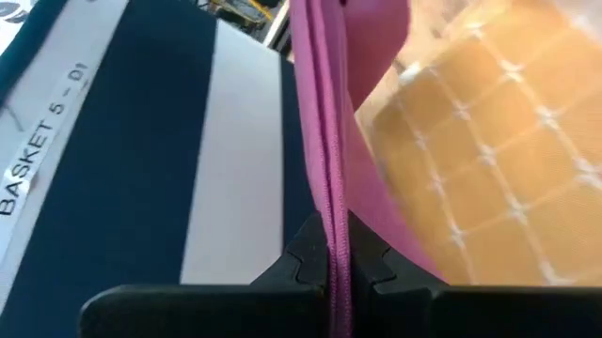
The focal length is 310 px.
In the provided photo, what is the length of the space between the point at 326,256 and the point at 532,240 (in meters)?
0.148

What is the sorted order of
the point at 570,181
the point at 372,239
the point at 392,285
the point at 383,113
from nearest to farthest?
the point at 392,285 < the point at 372,239 < the point at 570,181 < the point at 383,113

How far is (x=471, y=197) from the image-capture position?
0.636 ft

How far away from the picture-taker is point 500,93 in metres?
0.193

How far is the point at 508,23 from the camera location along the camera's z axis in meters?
0.199

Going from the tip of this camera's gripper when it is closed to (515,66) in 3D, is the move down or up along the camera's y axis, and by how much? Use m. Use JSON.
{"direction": "up", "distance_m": 0.086}

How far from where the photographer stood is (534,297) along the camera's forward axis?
0.034m

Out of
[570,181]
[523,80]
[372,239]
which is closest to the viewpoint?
[372,239]

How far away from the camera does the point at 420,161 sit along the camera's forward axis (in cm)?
23.4

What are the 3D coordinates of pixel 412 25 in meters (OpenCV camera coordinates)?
(0.100, -0.134, 0.277)

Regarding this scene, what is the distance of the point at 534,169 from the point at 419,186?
0.077 meters

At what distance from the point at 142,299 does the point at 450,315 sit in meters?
0.036

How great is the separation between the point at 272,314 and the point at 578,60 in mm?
211

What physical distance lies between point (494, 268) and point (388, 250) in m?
0.139

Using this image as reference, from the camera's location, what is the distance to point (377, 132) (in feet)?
0.932

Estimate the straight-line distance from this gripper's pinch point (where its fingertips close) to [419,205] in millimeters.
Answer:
139

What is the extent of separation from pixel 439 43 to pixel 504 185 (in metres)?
0.131

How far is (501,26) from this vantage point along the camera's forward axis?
0.203m

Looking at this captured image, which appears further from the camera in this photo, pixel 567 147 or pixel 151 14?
pixel 151 14

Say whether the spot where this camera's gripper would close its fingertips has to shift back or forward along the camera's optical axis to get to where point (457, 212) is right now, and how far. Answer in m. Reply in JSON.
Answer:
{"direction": "forward", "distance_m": 0.090}

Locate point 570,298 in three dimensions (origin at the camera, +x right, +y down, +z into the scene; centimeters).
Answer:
(3.0, 1.4, 3.4)

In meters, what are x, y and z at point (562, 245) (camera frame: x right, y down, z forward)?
(0.128, 0.036, 0.148)

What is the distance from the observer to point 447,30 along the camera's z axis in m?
0.241

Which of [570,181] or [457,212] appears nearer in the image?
[570,181]

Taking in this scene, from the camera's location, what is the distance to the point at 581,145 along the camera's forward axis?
15.1 cm

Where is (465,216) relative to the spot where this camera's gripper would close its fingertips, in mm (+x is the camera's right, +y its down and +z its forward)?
(94, 9, 85)
